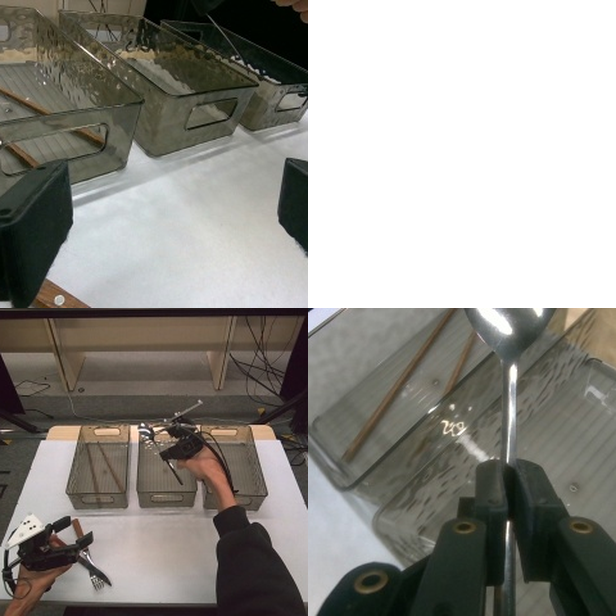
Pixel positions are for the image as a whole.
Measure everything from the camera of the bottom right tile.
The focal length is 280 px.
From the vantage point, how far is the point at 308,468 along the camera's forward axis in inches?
11.77

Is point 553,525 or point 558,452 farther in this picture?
point 558,452

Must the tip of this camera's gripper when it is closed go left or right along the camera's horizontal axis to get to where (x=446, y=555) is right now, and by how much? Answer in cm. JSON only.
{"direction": "left", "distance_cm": 2.0}

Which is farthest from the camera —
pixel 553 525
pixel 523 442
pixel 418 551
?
pixel 523 442

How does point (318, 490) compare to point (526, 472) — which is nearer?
point (526, 472)

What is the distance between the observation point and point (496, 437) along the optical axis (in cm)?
26.6

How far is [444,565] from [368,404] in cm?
29.1

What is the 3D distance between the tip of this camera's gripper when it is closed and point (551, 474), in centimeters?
15.0

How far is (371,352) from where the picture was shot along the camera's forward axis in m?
0.319

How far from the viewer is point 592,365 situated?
0.921 ft

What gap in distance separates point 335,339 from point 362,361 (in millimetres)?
39

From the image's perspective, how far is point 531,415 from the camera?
0.272 meters

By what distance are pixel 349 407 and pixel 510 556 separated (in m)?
0.284

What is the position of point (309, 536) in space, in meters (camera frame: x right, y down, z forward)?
(-0.142, 0.070, 0.271)

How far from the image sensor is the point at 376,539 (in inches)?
10.14

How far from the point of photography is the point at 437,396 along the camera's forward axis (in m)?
0.302

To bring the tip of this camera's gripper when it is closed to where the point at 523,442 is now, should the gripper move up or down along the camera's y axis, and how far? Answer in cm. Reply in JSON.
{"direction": "up", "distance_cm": 2.6}

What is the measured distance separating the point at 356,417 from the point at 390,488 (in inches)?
4.78

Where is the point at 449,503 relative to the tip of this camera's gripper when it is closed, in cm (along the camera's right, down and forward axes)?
(-2.8, 3.1, 14.5)

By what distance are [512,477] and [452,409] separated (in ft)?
0.467

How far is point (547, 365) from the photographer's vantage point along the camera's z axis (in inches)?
8.90

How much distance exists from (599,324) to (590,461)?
0.128 meters

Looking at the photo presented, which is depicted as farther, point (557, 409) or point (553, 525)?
point (557, 409)

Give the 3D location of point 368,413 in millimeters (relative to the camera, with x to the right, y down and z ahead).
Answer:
(-100, -52, 311)

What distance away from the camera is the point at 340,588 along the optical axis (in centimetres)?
5.4

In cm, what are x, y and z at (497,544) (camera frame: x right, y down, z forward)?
(0.9, 2.1, 7.1)

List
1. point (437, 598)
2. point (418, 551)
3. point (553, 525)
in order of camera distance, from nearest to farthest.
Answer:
point (437, 598)
point (553, 525)
point (418, 551)
